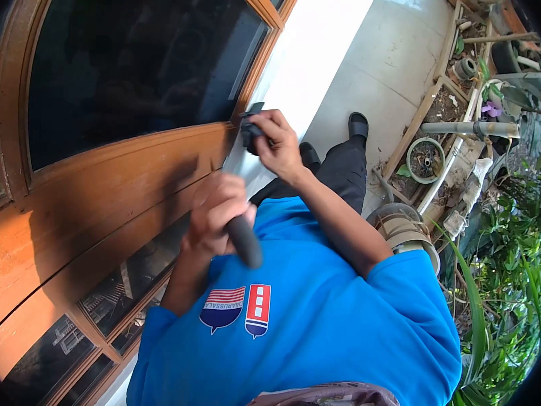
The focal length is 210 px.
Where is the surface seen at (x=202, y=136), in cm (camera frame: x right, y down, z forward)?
(-10.9, -10.6, 30.8)

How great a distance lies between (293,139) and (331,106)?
0.808 meters

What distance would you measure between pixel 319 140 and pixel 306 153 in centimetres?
10.5

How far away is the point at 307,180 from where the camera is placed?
362mm

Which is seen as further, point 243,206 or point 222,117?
point 222,117

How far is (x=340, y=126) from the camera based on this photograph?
1.025 m

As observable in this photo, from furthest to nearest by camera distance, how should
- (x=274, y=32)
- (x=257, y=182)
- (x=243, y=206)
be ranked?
(x=257, y=182), (x=274, y=32), (x=243, y=206)

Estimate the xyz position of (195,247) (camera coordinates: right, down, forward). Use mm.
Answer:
(-104, 62, 274)

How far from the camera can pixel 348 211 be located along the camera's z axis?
35.4cm

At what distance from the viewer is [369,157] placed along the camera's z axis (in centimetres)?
107.7

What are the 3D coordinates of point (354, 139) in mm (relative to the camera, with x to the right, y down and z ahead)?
(448, -332, 1004)

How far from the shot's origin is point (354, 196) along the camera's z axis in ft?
1.645

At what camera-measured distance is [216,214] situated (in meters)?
0.190

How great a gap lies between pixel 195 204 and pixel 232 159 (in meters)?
0.264

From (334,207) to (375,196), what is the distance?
981 mm

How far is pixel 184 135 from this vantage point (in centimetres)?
26.3

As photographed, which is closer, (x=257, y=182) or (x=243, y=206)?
(x=243, y=206)

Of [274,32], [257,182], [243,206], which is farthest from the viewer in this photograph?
[257,182]

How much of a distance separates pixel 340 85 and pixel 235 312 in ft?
3.780

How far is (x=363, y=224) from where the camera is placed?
0.343 metres

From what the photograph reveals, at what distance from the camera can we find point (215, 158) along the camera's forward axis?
40.0 cm

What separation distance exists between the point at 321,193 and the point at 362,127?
2.740ft
